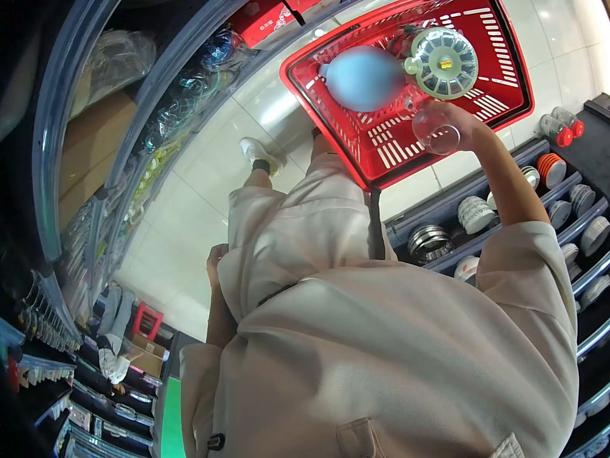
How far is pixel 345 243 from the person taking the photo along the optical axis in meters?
0.358

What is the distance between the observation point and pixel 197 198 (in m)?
1.425

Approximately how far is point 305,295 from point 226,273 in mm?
226

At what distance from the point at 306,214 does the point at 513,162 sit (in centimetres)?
36.2

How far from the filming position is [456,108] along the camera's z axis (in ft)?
0.981

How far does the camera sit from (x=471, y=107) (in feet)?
1.281

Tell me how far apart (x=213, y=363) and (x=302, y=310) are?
16.3cm

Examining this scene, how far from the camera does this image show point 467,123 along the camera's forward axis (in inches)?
11.59

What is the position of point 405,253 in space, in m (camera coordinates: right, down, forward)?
(0.546, 0.135, 1.204)

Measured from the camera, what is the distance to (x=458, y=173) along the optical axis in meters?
1.139

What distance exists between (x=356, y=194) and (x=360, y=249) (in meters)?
0.137

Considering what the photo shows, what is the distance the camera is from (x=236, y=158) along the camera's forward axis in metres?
1.218

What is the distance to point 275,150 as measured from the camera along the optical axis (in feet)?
3.744

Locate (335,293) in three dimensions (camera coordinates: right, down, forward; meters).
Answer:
(0.032, 0.069, 0.244)

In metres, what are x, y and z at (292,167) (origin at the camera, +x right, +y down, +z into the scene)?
(-0.069, -0.315, 1.180)

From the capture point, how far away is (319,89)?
0.454m
